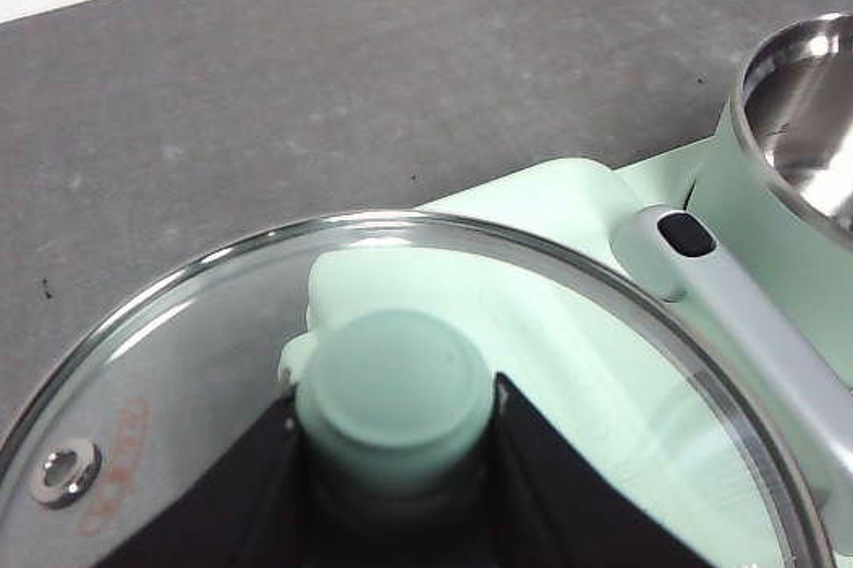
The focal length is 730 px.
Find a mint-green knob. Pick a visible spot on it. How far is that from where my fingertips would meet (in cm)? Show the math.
Where the fingertips would meet: pixel (403, 404), depth ≈ 12.3 cm
Mint-green knob: pixel (394, 395), depth ≈ 9.9 cm
Ahead = object depth − fingertip depth = 9.9 − 12.3 = -2.4 cm
Right of the fingertips ≈ -0.1 cm
Down from the fingertips ≈ -0.7 cm
Straight-line distance = √(ahead² + right² + down²) = √((-2.4)² + (-0.1)² + (-0.7)²) = 2.5 cm
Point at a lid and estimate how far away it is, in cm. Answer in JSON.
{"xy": [149, 400], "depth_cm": 15.4}
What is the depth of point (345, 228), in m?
0.183
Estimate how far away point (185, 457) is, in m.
0.146
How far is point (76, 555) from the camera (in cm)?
13.6
